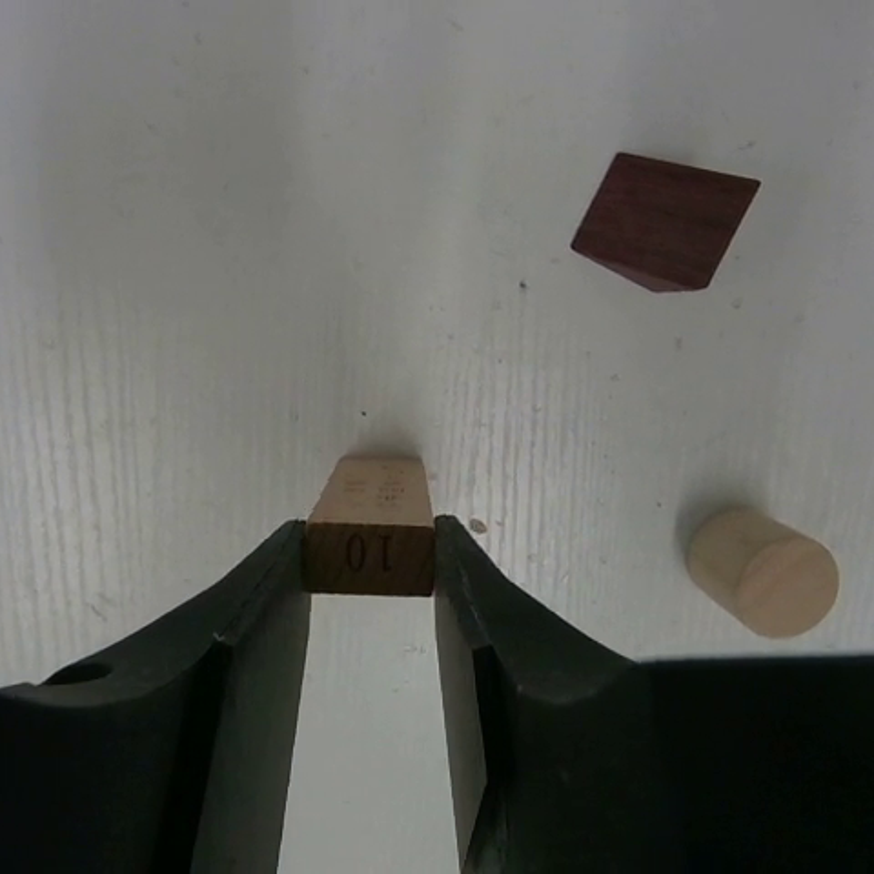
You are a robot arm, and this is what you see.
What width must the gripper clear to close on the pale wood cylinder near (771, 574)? About 27 mm.
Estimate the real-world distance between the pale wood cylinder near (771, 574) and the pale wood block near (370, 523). About 120 mm.
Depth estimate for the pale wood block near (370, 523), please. About 131 mm.
